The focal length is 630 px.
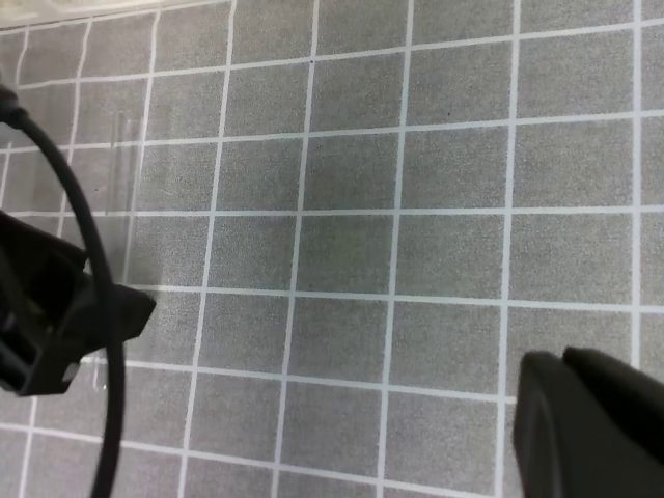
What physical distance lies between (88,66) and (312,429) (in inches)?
9.43

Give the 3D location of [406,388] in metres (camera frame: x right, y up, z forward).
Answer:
(0.036, -0.052, 0.268)

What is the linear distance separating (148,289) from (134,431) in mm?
70

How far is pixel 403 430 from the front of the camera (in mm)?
266

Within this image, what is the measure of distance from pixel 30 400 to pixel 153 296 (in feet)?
0.295

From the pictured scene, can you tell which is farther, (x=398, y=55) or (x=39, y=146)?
(x=39, y=146)

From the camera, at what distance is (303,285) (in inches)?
11.56

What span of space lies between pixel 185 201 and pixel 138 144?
46 mm

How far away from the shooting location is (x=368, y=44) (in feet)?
0.986

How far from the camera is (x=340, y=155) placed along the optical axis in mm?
297

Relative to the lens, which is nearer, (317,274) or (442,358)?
(442,358)

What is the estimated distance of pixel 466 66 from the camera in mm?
282

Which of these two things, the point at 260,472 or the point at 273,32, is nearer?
the point at 260,472

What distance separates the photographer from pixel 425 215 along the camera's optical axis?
0.912 feet

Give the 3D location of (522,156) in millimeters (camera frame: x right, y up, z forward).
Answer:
(85, 47, 267)

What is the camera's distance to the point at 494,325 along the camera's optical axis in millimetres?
260

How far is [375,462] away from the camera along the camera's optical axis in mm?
268

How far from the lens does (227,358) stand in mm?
301

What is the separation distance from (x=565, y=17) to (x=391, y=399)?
0.178m

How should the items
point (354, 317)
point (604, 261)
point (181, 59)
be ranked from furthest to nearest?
point (181, 59)
point (354, 317)
point (604, 261)

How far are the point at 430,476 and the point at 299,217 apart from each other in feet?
0.423

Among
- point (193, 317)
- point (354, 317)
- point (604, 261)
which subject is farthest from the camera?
point (193, 317)

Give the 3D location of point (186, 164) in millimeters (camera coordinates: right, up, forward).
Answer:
(-70, 53, 328)
